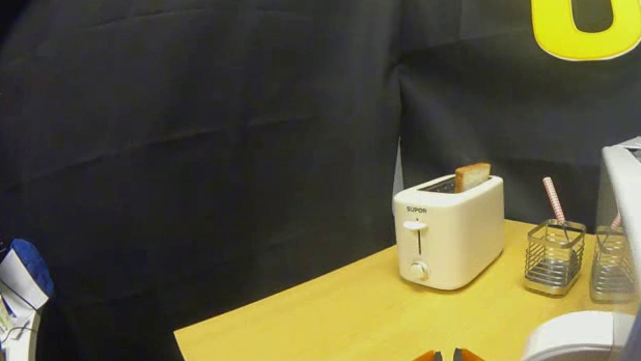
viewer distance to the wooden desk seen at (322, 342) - 40 centimetres
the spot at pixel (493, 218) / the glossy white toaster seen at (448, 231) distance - 12 centimetres
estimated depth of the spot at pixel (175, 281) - 74 centimetres
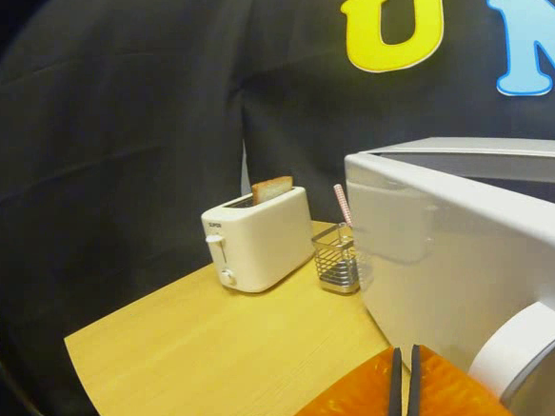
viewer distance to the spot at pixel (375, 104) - 67 centimetres
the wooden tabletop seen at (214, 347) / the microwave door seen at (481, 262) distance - 40 centimetres
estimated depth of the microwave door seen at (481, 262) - 13 centimetres
